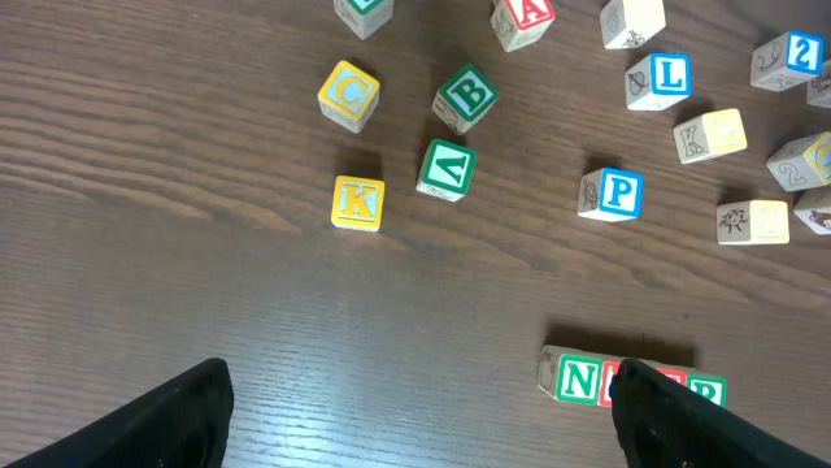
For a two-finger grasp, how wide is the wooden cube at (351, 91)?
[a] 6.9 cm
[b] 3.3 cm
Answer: [b] 3.3 cm
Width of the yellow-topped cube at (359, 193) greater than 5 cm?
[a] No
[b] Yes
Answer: [a] No
